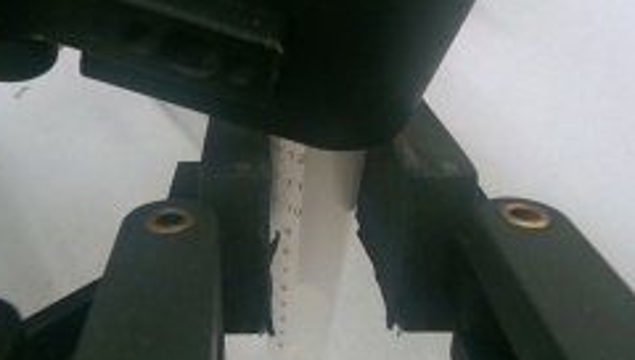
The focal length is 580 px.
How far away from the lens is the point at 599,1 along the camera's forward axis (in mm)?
296

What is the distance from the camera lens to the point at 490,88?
252 mm

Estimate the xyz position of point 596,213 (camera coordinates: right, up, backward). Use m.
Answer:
(0.097, -0.011, -0.210)

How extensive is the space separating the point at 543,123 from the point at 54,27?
213mm

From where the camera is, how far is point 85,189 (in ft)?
0.70

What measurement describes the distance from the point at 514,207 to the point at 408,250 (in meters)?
0.01

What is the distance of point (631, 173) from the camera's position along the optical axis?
22.2 cm

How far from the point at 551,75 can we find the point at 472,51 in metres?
0.04

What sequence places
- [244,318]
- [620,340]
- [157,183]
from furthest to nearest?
[157,183]
[244,318]
[620,340]

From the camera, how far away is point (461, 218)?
0.08 m

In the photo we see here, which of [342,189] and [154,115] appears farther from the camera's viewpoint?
[154,115]

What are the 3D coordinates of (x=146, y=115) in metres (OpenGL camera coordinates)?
(-0.073, 0.028, -0.240)

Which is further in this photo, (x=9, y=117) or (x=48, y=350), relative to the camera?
(x=9, y=117)

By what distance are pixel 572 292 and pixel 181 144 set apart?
0.19m

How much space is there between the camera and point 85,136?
231mm

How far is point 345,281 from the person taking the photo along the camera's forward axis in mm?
191

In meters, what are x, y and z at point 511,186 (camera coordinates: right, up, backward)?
(0.070, -0.002, -0.217)

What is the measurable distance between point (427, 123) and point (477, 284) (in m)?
0.03

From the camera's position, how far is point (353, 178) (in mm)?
90

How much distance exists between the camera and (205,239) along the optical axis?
67mm

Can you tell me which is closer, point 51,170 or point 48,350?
point 48,350

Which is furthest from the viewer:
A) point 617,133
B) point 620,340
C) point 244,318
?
point 617,133

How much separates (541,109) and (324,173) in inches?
7.23
